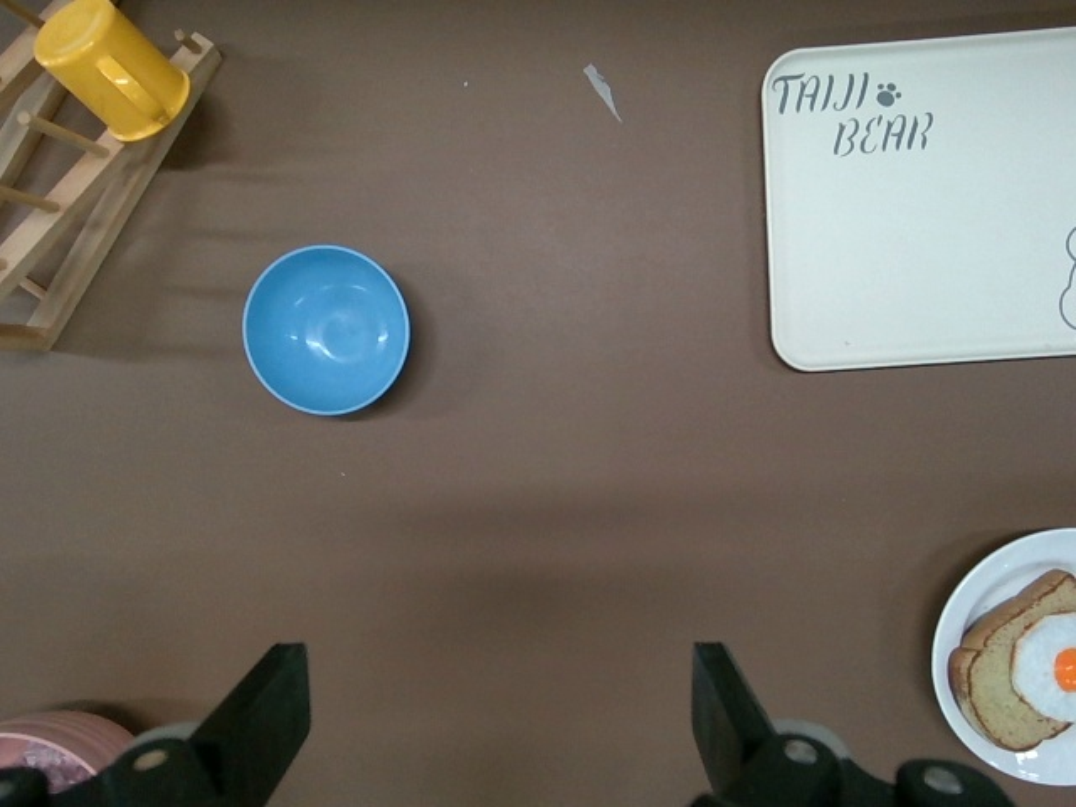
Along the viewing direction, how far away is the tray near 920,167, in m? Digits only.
0.544

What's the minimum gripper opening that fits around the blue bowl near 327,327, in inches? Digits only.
5.2

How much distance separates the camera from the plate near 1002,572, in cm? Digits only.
54.7

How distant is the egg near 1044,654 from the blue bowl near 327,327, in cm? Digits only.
66.1

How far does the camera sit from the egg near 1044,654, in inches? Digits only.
21.0

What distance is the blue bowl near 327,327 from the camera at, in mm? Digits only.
559

